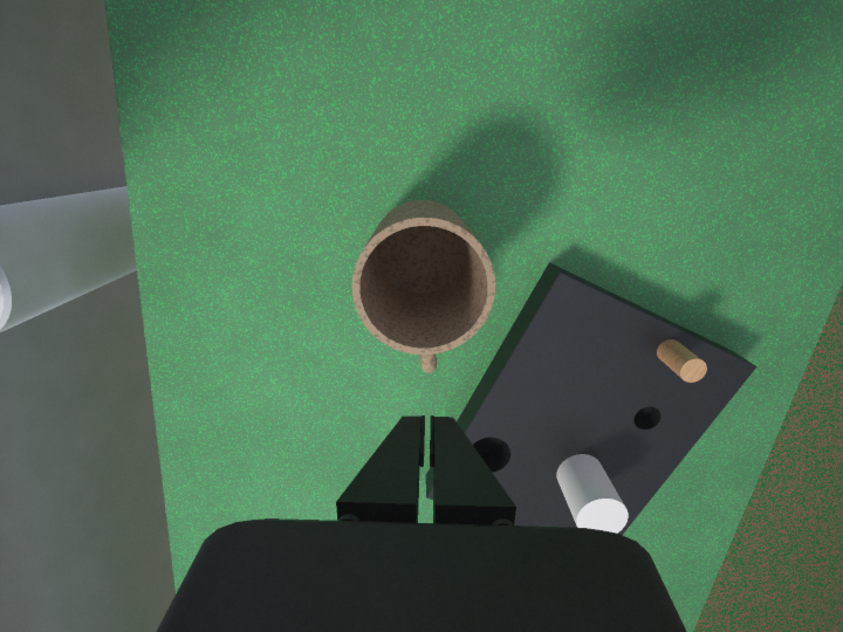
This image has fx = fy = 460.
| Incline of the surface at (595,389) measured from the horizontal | 0° |
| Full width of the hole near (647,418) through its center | 2.1 cm |
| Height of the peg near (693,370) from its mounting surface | 3.2 cm |
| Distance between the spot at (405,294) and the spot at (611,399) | 17.4 cm |
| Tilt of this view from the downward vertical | 20° |
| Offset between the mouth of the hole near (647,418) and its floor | 1.4 cm |
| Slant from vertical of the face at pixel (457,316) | 1° |
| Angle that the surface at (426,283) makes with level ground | 0° |
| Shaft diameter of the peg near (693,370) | 1.7 cm |
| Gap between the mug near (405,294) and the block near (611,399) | 5.2 cm |
